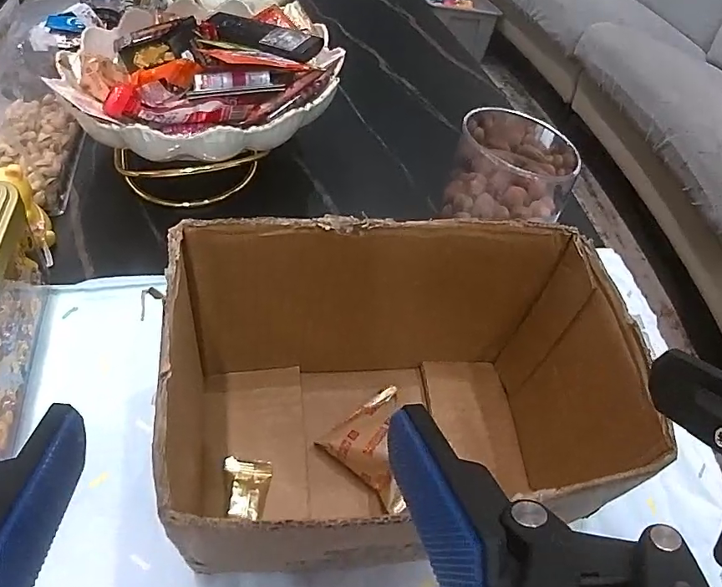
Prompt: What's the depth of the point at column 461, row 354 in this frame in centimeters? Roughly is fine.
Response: 38

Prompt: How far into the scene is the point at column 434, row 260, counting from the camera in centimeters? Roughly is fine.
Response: 29

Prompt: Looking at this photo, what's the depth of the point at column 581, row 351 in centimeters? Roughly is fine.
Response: 29

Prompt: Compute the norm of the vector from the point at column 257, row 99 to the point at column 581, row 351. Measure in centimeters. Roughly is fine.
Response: 32

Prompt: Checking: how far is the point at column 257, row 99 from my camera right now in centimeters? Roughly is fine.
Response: 41

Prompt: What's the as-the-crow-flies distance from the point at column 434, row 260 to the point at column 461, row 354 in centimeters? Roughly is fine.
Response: 12

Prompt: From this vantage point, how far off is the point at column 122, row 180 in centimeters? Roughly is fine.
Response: 47

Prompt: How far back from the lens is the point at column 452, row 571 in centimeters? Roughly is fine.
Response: 8

